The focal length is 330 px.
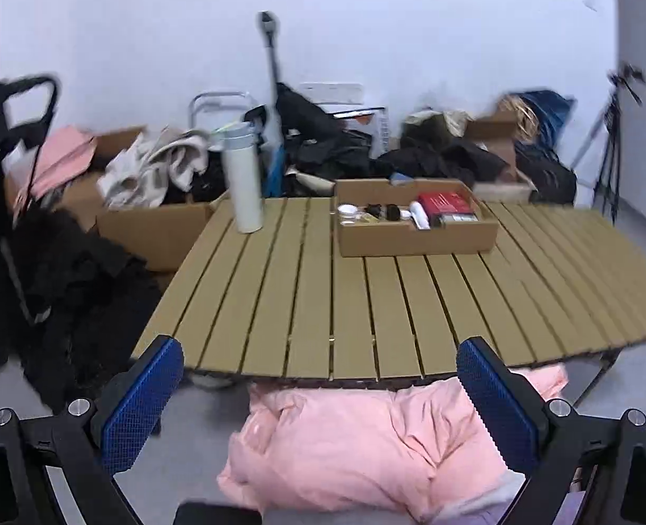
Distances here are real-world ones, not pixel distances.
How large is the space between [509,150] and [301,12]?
0.916 metres

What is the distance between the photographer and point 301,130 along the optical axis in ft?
3.346

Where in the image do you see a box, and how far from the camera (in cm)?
[416, 236], 57.4 cm

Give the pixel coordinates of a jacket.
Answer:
(373,441)

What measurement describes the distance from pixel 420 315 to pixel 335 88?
3.355 feet

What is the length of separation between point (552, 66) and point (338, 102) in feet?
3.362

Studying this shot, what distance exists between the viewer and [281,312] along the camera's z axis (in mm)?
484

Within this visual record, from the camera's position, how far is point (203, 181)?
818 millimetres

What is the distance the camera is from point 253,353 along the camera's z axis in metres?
0.420

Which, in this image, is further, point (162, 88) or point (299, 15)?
point (162, 88)

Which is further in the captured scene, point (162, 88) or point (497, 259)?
point (162, 88)

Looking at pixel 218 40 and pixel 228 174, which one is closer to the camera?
pixel 228 174

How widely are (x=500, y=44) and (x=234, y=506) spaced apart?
1589 millimetres

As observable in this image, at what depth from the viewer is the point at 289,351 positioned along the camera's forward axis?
1.392 ft

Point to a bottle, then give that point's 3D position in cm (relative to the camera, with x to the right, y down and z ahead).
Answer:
[243,177], at (-15.6, -16.6, 60.6)

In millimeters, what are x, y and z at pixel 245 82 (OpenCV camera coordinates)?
(-306, -711, 1121)

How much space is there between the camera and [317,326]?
46.1cm

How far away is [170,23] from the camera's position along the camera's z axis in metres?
0.961

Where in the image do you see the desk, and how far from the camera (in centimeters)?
[373, 309], 48.6 centimeters

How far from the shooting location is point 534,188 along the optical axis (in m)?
0.830

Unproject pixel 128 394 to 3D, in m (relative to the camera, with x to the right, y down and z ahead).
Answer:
(-0.052, 0.036, 0.071)
